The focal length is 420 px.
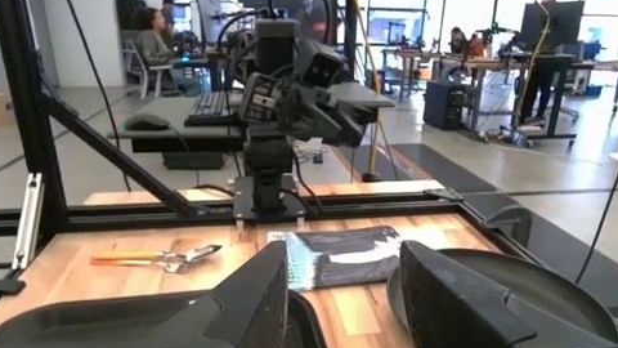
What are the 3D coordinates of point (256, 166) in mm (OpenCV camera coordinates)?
(-90, -12, 714)

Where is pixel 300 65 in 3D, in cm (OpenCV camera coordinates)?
(-1.1, -14.0, 53.9)

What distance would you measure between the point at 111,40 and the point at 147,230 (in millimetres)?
5263

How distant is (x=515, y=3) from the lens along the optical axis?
5169 millimetres

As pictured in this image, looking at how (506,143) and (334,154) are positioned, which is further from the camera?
(506,143)

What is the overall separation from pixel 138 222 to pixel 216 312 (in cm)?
70.9

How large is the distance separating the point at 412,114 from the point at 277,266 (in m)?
5.672

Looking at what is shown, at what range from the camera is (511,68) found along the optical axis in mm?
4138

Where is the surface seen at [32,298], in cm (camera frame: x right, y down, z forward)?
(-35.6, 16.0, 52.6)

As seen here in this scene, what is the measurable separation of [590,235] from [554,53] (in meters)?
2.126

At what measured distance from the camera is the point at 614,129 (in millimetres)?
5015

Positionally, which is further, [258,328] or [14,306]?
[14,306]

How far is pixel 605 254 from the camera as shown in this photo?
7.590ft

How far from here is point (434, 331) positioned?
0.081m

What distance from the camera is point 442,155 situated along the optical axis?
4007 mm

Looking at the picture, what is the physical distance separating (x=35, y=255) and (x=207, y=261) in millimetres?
266

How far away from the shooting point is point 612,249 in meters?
2.380

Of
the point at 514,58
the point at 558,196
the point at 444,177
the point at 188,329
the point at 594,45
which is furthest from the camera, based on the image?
the point at 594,45

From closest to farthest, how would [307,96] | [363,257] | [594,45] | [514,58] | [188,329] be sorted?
[188,329]
[307,96]
[363,257]
[514,58]
[594,45]

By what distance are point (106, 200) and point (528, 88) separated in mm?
4360

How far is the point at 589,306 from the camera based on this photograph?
1.592ft

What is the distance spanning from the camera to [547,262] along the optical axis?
2.173 metres
